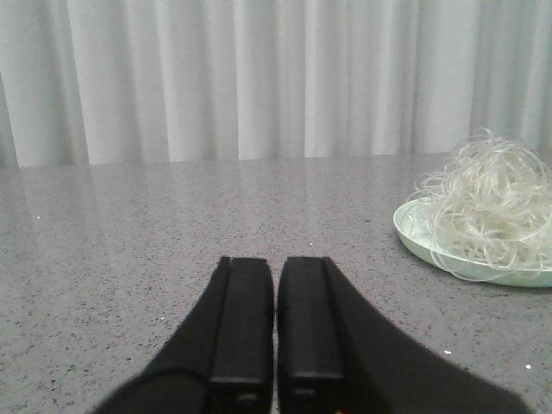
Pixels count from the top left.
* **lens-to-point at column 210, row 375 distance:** 0.070 m
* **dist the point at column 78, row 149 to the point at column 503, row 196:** 0.754 m
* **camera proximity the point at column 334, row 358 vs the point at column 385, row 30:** The point at column 334, row 358
